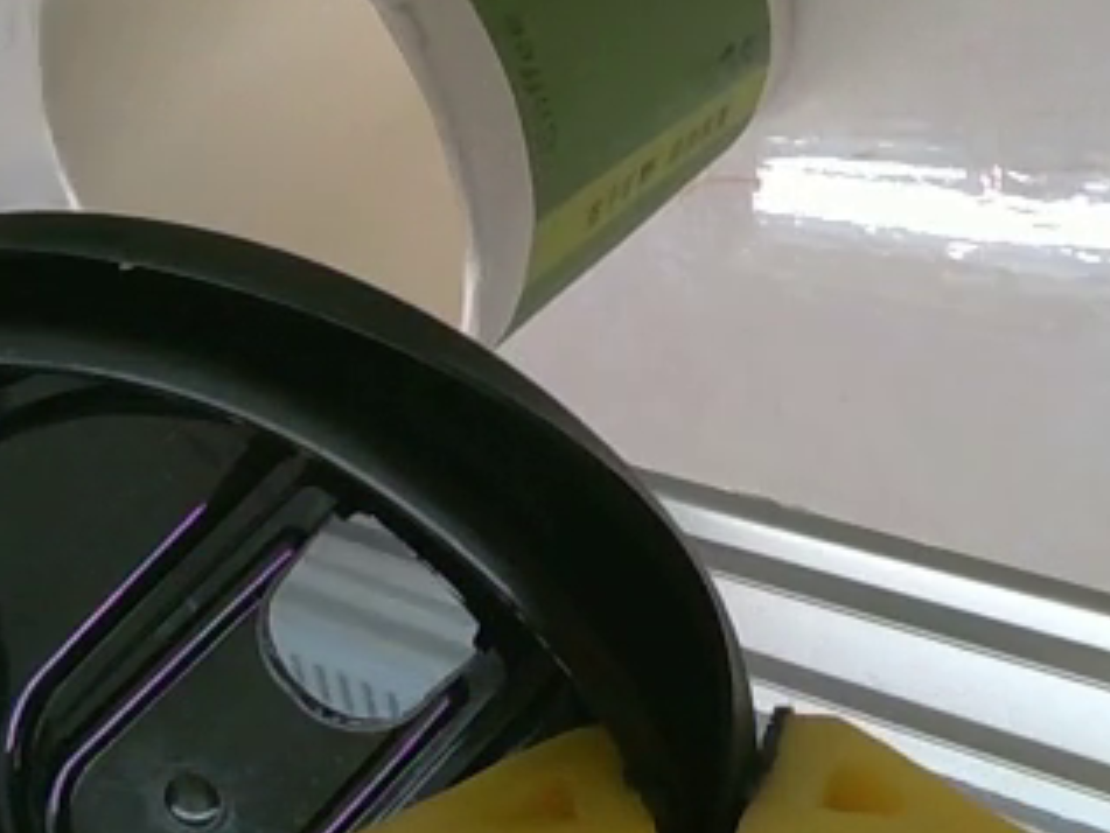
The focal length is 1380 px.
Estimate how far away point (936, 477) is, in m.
0.285
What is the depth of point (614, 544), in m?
0.082
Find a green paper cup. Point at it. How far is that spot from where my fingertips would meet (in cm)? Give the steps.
Where the fingertips would meet: pixel (695, 796), depth ~ 9.4 cm
Green paper cup: pixel (428, 75), depth ~ 16.5 cm
Ahead = object depth - fingertip depth = 16.5 - 9.4 = 7.1 cm
Right of the fingertips ~ -3.1 cm
Down from the fingertips ~ -6.1 cm
Distance = sqrt(ahead**2 + right**2 + down**2) = sqrt(7.1**2 + (-3.1)**2 + (-6.1)**2) = 9.9 cm
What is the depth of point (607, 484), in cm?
8.3
